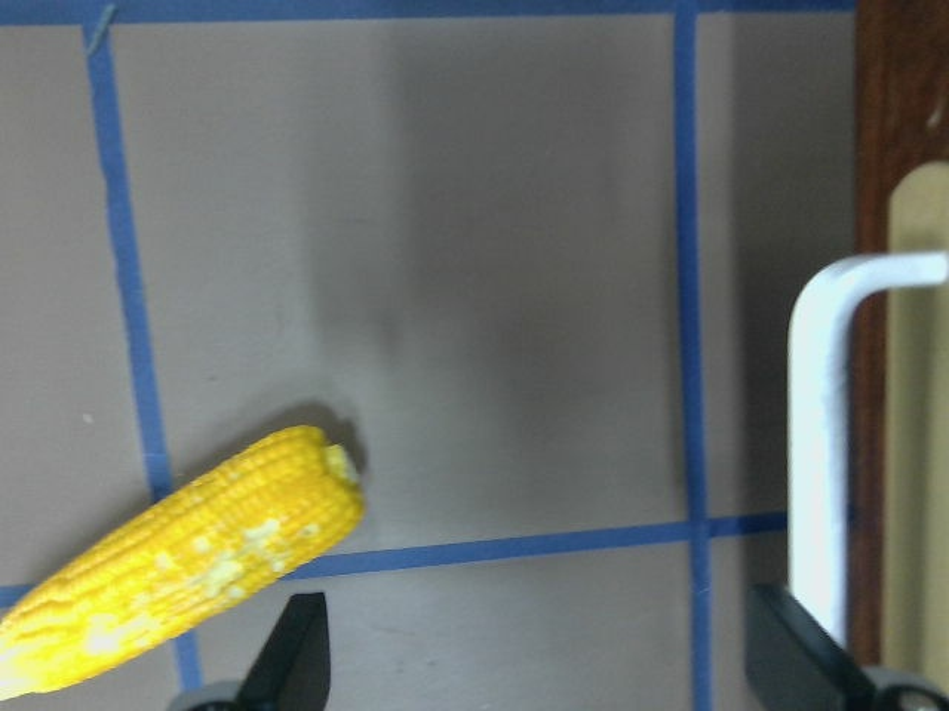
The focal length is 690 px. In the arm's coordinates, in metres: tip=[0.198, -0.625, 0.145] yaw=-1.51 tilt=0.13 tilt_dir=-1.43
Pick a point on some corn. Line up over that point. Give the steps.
Corn: at (282, 502)
Spot straight below the gripper: (463, 451)
Offset right in the picture ≈ -0.075 m
Offset up in the picture ≈ -0.006 m
Picture right, in the arm's axes = (cos(yaw), sin(yaw)) = (cos(-1.51), sin(-1.51)) = (0.061, -0.998)
Picture up, in the arm's axes = (-sin(yaw), cos(yaw)) = (0.998, 0.061)
Move = offset right × picture right + offset up × picture up = -0.075 × (0.061, -0.998) + (-0.006) × (0.998, 0.061) = (-0.011, 0.074) m
New position = tip + move = (0.198, -0.625) + (-0.011, 0.074) = (0.187, -0.551) m
Distance to move = √((-0.011)² + 0.074²) = 0.075 m
Lined up before moving (within 0.02 m)? 0.075 ≥ 0.02, so no
